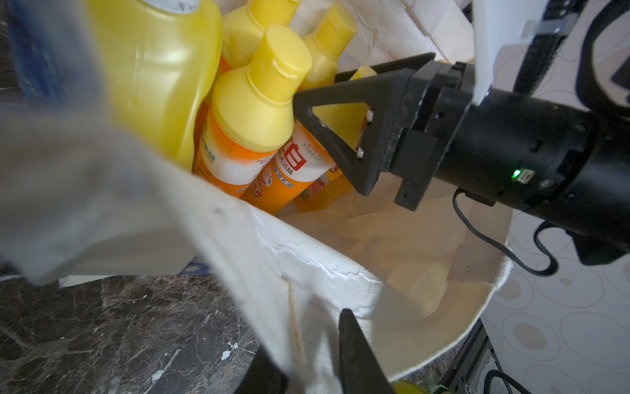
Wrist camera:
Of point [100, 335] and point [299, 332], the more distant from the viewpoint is point [100, 335].
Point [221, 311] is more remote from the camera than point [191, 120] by 15 centimetres.
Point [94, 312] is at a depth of 20 centimetres.
